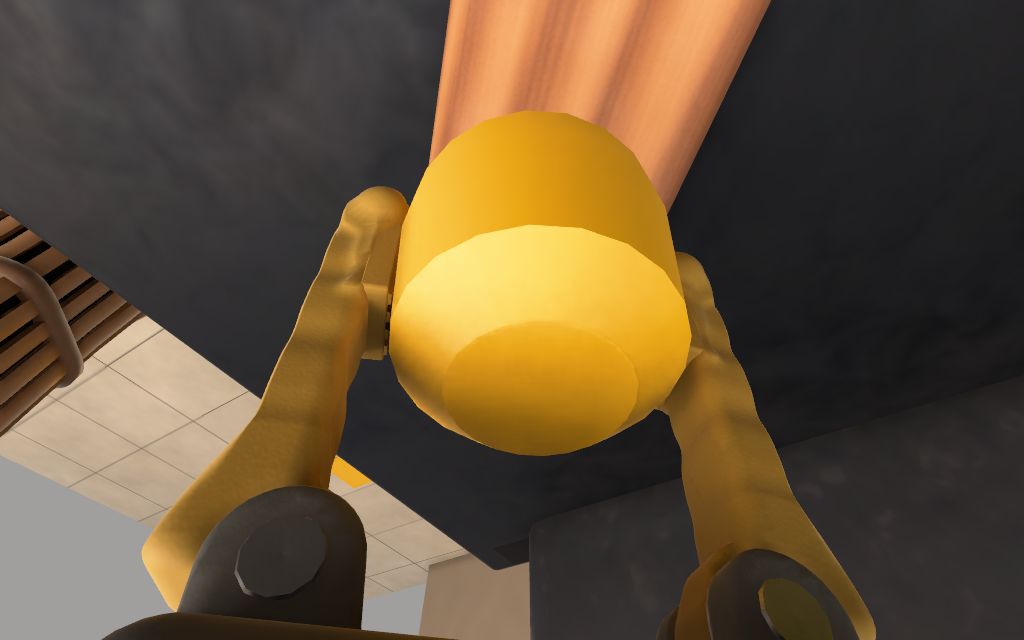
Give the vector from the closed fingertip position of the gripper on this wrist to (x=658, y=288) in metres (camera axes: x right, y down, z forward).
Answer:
(0.021, 0.010, -0.054)

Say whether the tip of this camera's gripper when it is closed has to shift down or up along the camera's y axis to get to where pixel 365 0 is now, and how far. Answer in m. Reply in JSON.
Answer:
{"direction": "up", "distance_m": 0.158}

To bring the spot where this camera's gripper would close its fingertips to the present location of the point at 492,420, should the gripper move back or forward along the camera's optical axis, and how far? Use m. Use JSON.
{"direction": "back", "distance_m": 0.044}

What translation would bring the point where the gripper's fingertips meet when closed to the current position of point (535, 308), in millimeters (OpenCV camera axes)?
(-1, 13, -60)

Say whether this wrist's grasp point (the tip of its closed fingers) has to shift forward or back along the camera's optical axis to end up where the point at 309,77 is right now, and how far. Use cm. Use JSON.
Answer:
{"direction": "forward", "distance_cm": 14.1}

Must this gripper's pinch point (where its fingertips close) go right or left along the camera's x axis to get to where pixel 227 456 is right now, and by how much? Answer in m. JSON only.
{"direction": "left", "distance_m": 0.042}

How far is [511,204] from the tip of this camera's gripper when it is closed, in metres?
0.054

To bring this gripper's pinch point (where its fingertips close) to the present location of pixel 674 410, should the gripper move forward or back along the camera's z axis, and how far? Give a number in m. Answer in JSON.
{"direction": "back", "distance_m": 0.026}

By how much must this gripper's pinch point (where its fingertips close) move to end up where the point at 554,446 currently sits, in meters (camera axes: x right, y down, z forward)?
(0.004, 0.041, -0.040)

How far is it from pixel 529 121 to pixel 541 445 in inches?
2.79

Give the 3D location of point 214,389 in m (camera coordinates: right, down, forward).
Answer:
(-0.954, 0.223, 1.493)

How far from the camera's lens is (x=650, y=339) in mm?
82

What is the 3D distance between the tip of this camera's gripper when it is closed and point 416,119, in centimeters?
20.0

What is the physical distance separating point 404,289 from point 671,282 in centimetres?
4.7

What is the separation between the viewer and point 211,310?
38.5cm

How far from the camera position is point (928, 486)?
39.7cm

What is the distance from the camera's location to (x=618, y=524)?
1.711ft

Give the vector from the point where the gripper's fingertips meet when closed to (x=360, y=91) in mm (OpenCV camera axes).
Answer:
(-96, -123, 146)

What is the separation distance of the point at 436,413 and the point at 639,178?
0.066m

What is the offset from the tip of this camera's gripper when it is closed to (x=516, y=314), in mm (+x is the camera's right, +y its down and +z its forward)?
(-4, 14, -59)
